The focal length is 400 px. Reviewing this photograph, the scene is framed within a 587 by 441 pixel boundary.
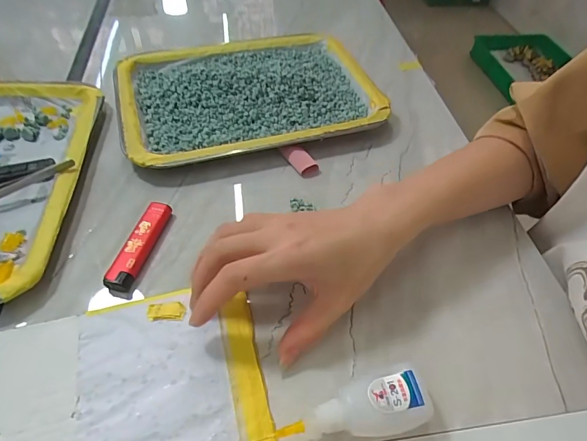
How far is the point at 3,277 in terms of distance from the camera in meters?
0.289

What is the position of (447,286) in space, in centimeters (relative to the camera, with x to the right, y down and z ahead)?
(11.6, 5.0, 30.3)

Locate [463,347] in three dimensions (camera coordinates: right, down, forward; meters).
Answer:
(0.116, 0.087, 0.276)

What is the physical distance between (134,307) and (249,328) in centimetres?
7.9

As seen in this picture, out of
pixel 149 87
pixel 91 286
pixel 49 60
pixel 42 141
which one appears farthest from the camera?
pixel 49 60

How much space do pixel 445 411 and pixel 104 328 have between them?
0.734 ft

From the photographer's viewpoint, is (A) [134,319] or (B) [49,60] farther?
(B) [49,60]

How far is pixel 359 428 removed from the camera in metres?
0.223

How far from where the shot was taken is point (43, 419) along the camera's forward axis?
0.232 m

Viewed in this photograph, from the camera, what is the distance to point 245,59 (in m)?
0.475

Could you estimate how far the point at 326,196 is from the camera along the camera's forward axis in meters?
0.356

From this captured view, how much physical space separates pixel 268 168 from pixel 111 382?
21.5cm

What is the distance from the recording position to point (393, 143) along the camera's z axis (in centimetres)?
41.2

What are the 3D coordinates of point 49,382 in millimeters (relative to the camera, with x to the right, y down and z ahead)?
(-148, 98, 245)

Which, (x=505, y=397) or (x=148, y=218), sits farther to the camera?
(x=148, y=218)

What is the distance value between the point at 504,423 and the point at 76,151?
387 mm

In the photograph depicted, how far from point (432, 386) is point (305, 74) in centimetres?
32.8

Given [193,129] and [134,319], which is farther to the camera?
[193,129]

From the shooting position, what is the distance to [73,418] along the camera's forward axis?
0.232 m

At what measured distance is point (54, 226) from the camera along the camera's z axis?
30.4 centimetres

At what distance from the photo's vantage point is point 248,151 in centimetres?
36.5

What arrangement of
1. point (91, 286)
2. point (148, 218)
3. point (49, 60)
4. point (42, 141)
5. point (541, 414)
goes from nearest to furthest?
point (541, 414) < point (91, 286) < point (148, 218) < point (42, 141) < point (49, 60)

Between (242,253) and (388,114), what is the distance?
0.792 feet
